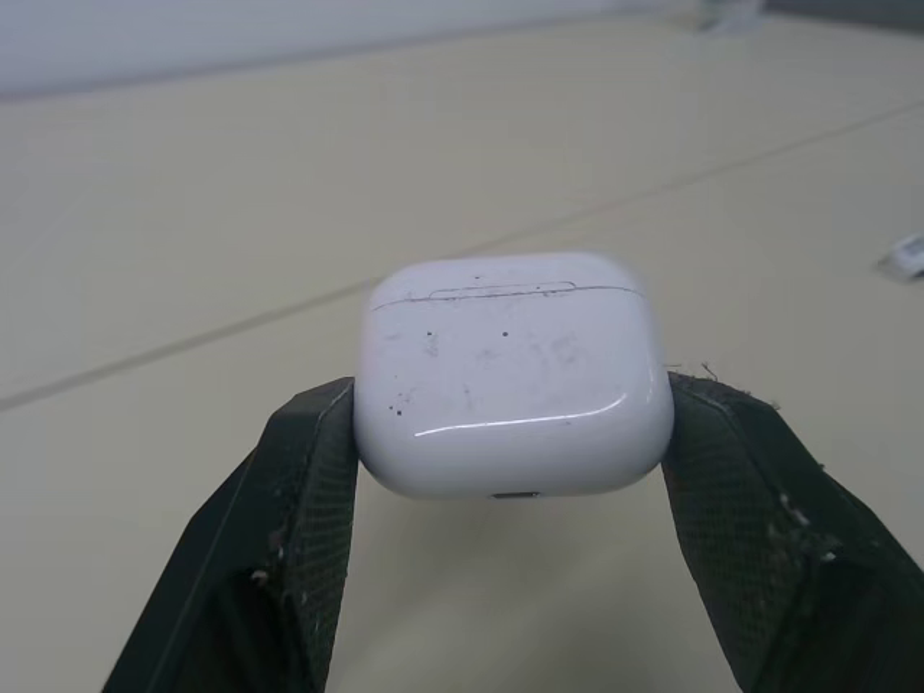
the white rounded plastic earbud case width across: 5 centimetres
